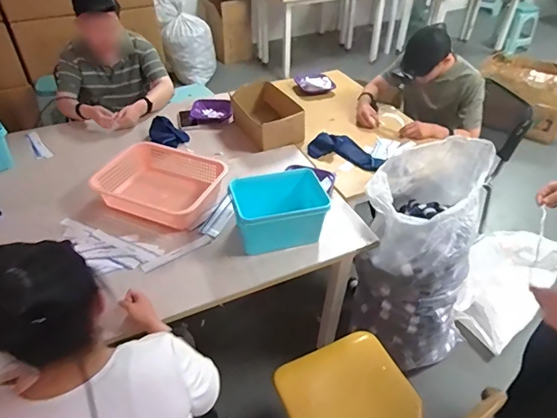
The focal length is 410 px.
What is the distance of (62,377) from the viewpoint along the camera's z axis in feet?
2.338

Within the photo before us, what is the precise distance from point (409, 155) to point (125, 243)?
39.74 inches

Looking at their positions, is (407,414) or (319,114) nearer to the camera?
(407,414)

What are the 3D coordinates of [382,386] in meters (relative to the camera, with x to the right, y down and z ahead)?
(0.316, 0.536, 1.249)

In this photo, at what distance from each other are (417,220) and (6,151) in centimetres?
145.5

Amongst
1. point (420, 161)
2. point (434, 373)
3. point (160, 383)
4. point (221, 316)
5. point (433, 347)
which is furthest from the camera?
point (434, 373)

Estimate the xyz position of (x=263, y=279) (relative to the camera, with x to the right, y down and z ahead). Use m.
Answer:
(-0.043, 0.201, 1.169)

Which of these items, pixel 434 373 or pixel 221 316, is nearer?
pixel 221 316

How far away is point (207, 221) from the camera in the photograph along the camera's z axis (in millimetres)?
1341

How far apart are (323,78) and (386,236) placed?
105.9 cm

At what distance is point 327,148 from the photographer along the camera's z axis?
5.558 feet

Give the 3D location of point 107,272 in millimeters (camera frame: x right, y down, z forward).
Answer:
(-491, 182, 1186)

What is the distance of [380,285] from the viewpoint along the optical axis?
5.191ft

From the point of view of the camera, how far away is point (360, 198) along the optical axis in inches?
59.65

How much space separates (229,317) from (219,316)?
1.89 inches

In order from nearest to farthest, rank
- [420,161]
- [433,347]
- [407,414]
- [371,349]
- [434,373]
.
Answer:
[407,414]
[371,349]
[420,161]
[433,347]
[434,373]

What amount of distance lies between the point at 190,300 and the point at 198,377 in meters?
0.290

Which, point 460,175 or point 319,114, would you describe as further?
point 319,114

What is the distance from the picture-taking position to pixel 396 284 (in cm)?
154.6

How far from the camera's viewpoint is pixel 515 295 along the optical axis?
207.2 centimetres

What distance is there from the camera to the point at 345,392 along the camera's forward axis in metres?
1.251

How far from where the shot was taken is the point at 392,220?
4.251 feet

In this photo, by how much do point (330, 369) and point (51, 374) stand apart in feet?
2.810
